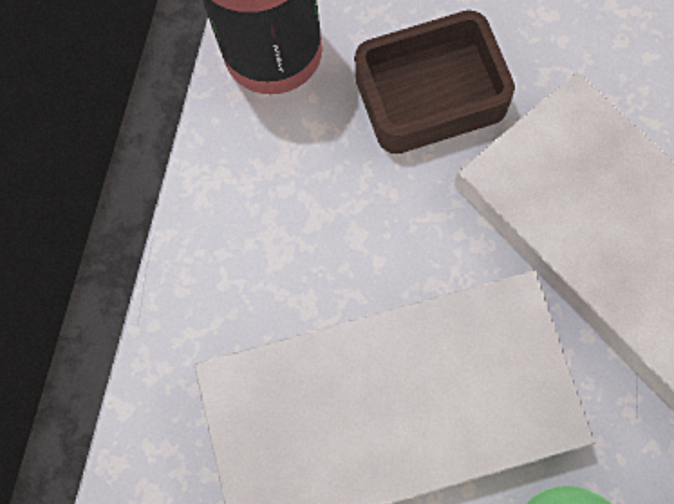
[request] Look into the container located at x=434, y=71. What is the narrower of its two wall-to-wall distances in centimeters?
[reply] 5 centimetres
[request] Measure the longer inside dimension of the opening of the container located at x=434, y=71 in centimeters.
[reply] 7 centimetres
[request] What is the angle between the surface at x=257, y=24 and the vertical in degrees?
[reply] 0°
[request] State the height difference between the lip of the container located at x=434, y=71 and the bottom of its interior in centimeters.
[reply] 2 centimetres
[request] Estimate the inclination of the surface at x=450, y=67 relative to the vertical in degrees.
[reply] 90°
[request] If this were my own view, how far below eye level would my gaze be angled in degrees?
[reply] 73°
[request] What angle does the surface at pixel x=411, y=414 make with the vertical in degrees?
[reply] 90°
